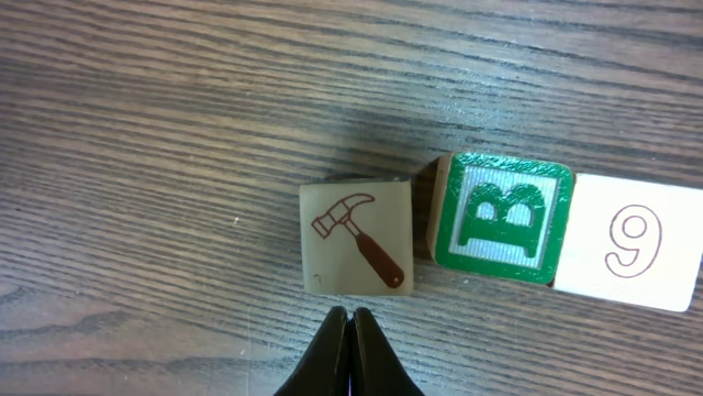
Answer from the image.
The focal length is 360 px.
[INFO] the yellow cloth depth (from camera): No yellow cloth visible.
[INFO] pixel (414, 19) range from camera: 11 cm.
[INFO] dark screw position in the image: Not in view.
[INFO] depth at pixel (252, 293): 13 cm.
